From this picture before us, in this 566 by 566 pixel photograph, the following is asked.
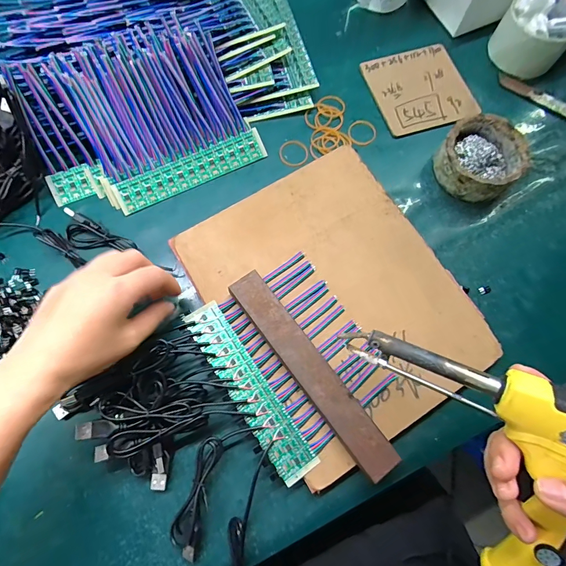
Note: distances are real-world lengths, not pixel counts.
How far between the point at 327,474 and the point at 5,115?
45.0 cm

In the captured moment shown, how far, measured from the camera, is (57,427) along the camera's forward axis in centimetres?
30.1

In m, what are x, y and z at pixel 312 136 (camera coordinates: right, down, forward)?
(0.034, -0.168, 0.415)

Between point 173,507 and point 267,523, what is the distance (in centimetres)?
7.8

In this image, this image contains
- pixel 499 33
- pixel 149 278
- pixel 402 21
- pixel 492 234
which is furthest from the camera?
pixel 402 21

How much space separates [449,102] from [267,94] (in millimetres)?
222

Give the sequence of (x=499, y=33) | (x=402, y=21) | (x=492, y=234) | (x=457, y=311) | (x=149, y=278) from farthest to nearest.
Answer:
(x=402, y=21), (x=499, y=33), (x=492, y=234), (x=457, y=311), (x=149, y=278)

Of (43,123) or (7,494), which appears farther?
(43,123)

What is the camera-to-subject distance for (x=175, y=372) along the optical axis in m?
0.32

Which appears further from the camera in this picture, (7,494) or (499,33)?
(499,33)

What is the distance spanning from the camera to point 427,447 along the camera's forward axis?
31.3cm

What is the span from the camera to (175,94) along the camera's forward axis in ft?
1.22

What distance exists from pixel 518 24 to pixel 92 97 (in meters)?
0.49

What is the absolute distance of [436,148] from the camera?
407mm

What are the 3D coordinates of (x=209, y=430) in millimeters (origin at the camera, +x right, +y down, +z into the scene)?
(-65, 130, 308)

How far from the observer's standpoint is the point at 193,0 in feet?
1.39

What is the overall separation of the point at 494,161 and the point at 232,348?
345 mm

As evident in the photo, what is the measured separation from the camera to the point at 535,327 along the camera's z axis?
349mm

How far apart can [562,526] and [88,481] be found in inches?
13.48

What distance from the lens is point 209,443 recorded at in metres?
0.29

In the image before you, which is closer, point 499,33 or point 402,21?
point 499,33

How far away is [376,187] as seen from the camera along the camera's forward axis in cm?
37.9

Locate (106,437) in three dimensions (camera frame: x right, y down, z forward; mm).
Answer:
(-138, 122, 273)
